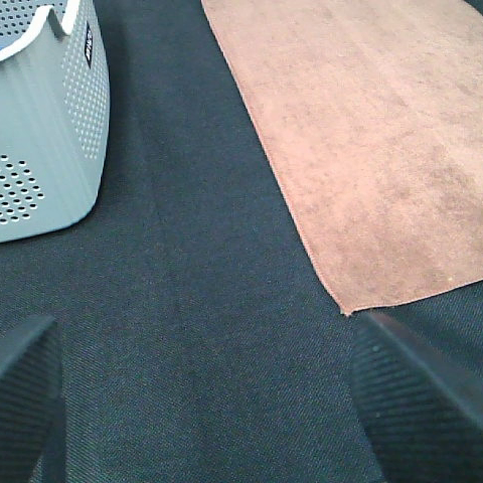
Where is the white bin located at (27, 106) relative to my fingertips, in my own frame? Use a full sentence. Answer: To touch the white bin, the robot must shift its gripper 4.8 inches to the left, 0.9 inches up and 10.0 inches forward.
